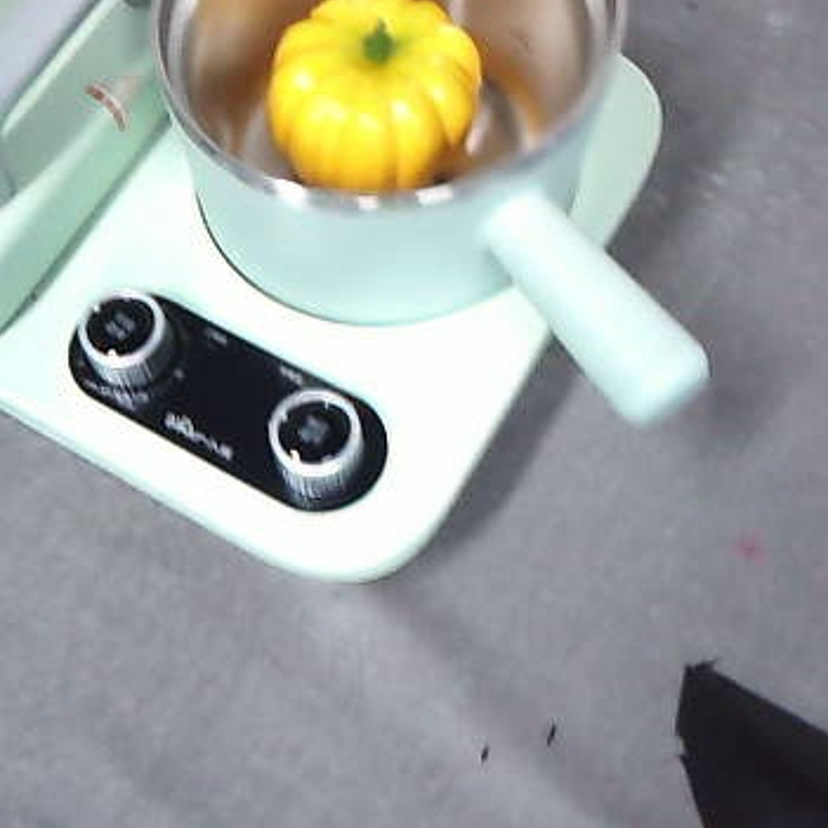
In the left-right direction, the small steamer located at [355, 260] is displaced from the claw by 2.4 centimeters right.
The TCP reaches the chrome handle located at [17, 64] after a tool-frame translation of 9.6 centimeters left, 6.2 centimeters up and 30.3 centimeters forward.
The forward distance from the fingertips along the gripper's pointing direction to the small steamer located at [355, 260] is 26.1 centimeters.
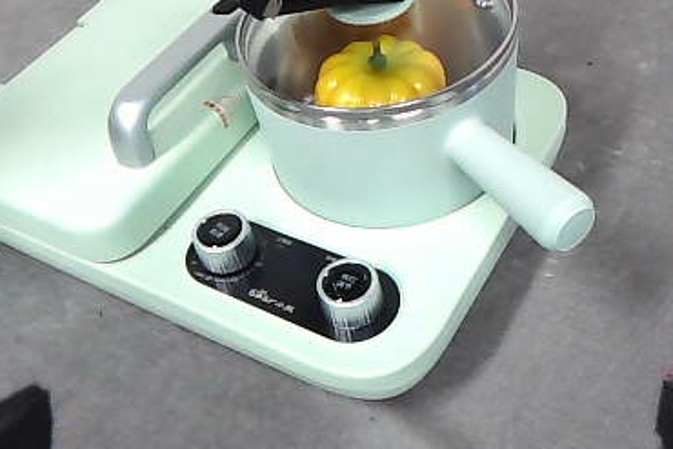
In the left-right direction, the pumpkin located at [379, 73] is displaced from the claw by 1.6 centimeters right.
The forward distance from the fingertips along the gripper's pointing direction to the pumpkin located at [379, 73] is 38.4 centimeters.
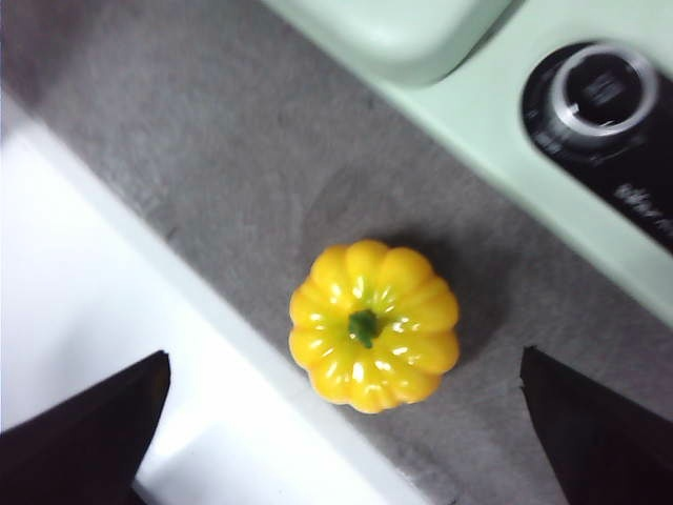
In the left-right direction, the pumpkin is displaced from the claw by 1.2 centimeters right.
The forward distance from the fingertips along the gripper's pointing direction to the pumpkin is 7.6 centimeters.
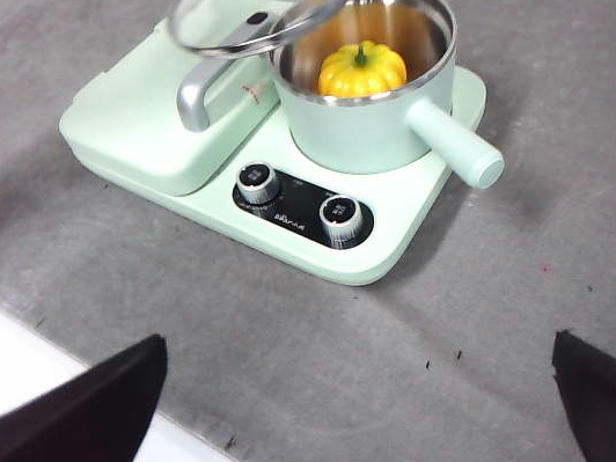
The forward distance from the fingertips along the gripper's pointing direction to the pumpkin is 37.5 centimeters.
